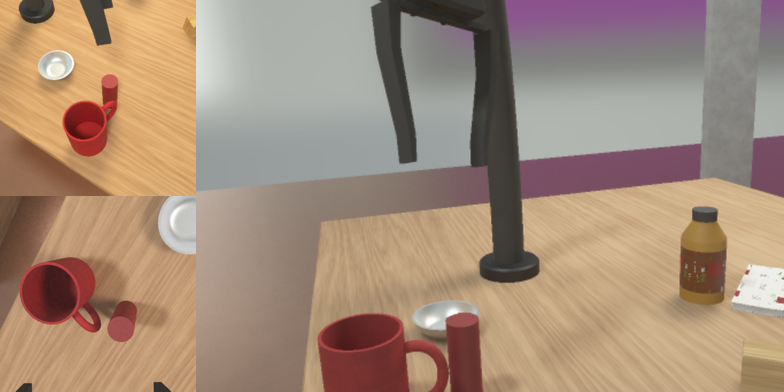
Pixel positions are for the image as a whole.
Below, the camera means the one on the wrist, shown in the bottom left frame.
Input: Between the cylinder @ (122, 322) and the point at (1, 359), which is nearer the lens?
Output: the cylinder @ (122, 322)
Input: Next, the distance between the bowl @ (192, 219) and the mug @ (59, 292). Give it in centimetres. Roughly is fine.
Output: 20 cm
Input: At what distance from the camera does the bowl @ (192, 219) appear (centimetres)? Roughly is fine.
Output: 34 cm
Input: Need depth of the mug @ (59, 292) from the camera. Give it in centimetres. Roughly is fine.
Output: 39 cm
